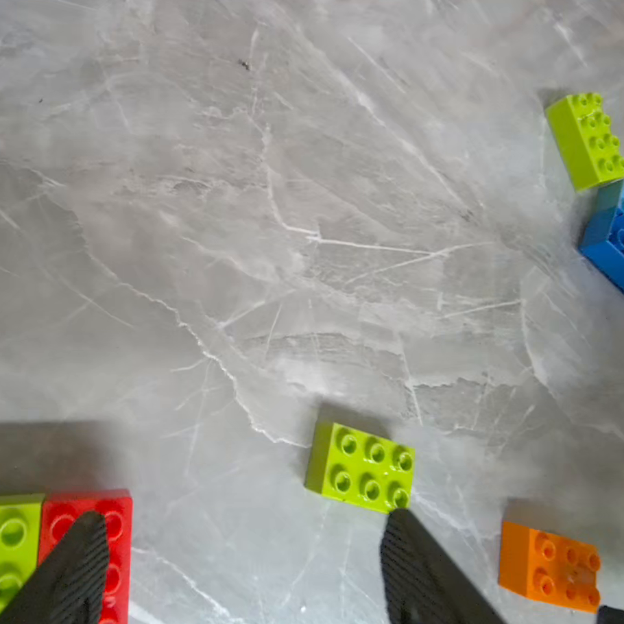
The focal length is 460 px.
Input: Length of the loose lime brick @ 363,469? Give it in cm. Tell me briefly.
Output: Best guess, 5.3 centimeters.
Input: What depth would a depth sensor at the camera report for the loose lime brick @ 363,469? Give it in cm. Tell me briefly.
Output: It's 22.4 centimeters away.
